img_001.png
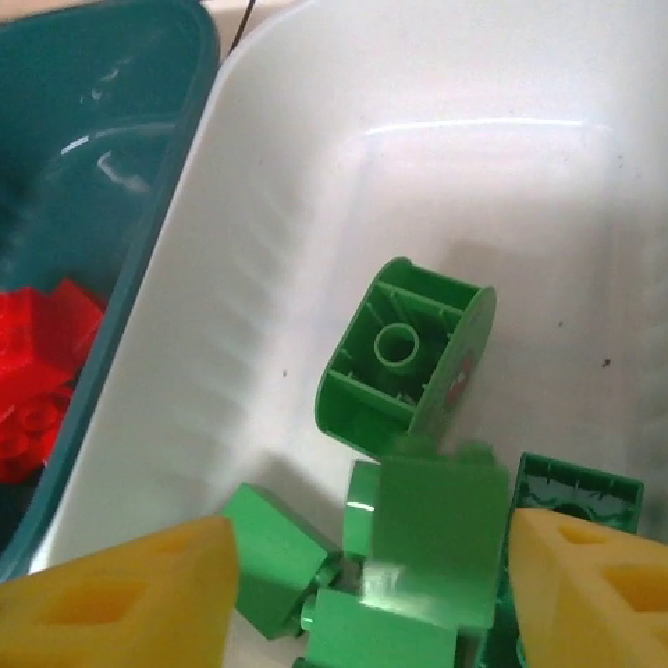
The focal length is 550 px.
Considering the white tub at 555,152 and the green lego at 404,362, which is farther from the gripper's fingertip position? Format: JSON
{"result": "white tub"}
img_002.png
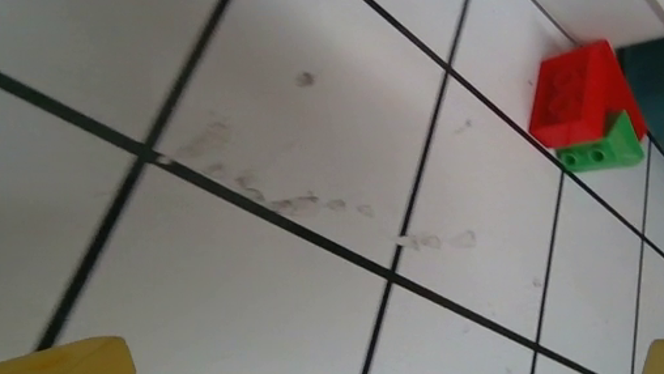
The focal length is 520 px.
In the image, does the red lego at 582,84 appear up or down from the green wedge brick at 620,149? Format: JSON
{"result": "up"}
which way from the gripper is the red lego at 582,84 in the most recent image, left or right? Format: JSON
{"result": "right"}
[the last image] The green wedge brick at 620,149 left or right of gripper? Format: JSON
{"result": "right"}
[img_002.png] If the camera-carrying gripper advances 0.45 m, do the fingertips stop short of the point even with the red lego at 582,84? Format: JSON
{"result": false}
